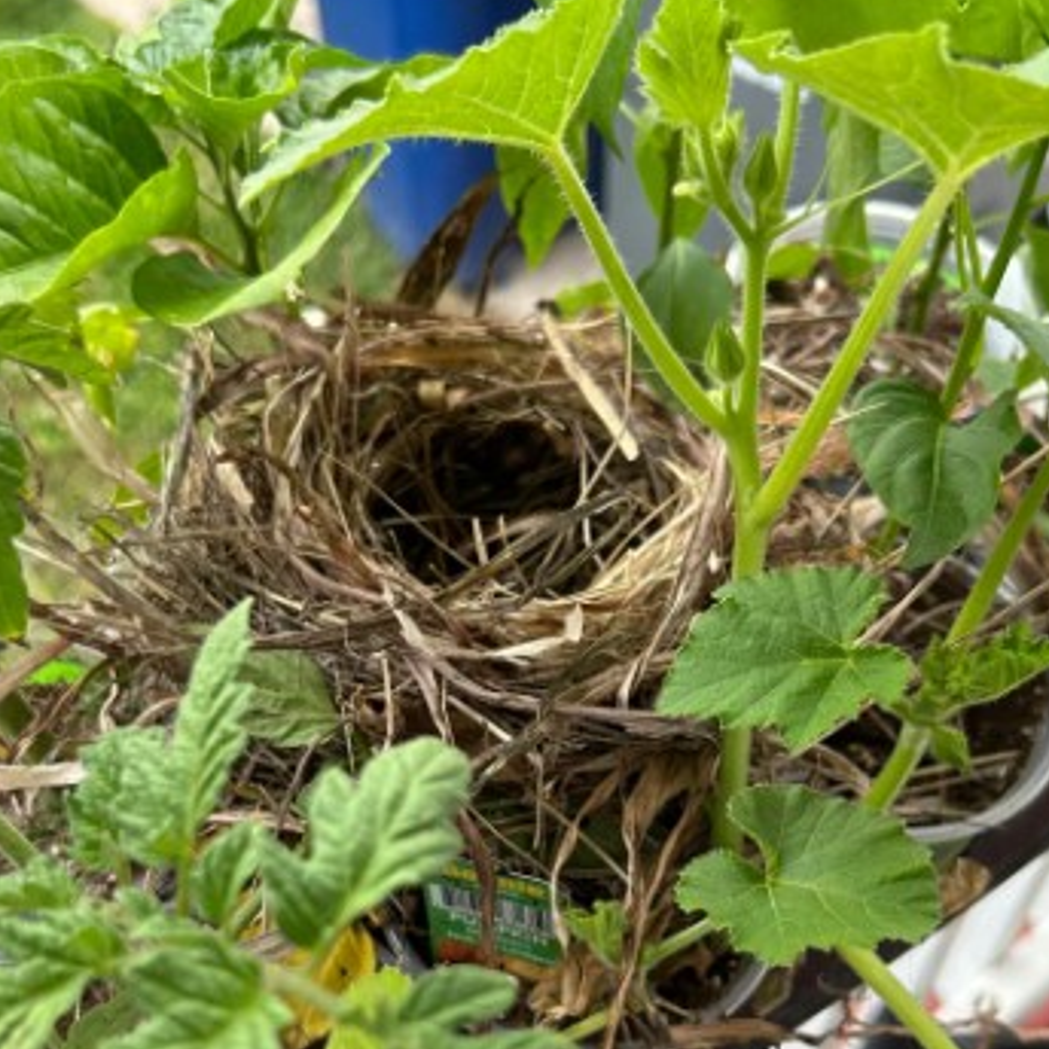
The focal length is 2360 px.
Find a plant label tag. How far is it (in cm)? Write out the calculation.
Position in the image: (510, 919)
Edges: (428, 904), (556, 937)
Size in the image = sqrt((556 - 428)**2 + (937 - 904)**2) = 132 px
True size ~ 3.9 cm
Distance from the camera = focal length * true size / size in the image = 2360 * 3.9 / 132 = 69.7 cm
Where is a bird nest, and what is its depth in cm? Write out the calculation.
Position in the image: (465, 574)
Edges: (239, 367), (702, 806)
Size in the image = sqrt((702 - 239)**2 + (806 - 367)**2) = 638 px
True size ~ 19.5 cm
Distance from the camera = focal length * true size / size in the image = 2360 * 19.5 / 638 = 72.1 cm
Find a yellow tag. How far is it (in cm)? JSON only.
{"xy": [333, 980], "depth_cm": 67.5}
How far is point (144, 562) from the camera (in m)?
0.713
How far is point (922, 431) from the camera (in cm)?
64.9
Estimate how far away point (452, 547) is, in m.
0.814
